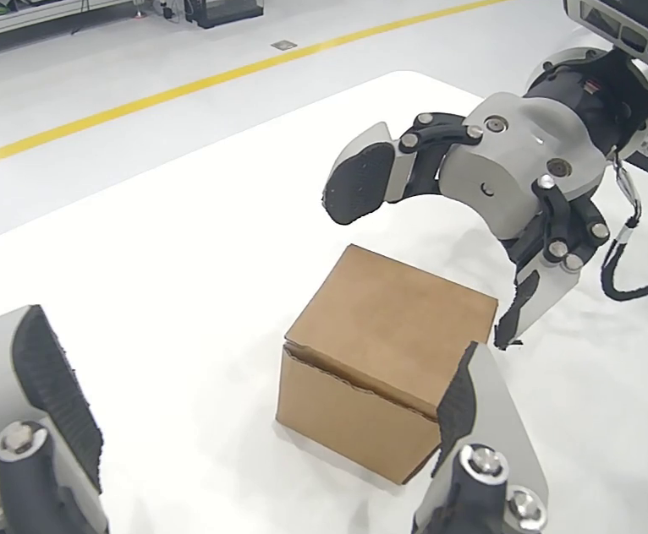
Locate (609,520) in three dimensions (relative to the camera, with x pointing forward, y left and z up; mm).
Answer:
(223, -159, -138)

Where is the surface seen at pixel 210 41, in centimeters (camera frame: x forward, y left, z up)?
(245.9, 66.6, 132.1)

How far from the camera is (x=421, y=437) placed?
0.597 ft

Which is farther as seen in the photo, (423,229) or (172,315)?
(423,229)

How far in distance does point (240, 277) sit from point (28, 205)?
1430 millimetres

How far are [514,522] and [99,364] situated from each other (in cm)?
25.7

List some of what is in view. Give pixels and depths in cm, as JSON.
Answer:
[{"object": "carton", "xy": [395, 331], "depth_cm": 18.8}]

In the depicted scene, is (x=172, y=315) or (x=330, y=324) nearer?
(x=330, y=324)

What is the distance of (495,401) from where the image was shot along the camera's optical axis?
100 millimetres

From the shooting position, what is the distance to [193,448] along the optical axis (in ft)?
0.721

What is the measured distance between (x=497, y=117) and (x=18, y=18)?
299.5 centimetres

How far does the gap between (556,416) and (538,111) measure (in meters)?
0.180

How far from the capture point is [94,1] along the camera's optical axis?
243.0 cm

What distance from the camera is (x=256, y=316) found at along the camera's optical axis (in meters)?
0.296

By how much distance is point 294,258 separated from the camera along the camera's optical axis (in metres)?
0.342

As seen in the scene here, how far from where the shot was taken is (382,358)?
0.179 m

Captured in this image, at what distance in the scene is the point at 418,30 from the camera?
2.828 m

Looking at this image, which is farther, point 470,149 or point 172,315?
point 172,315
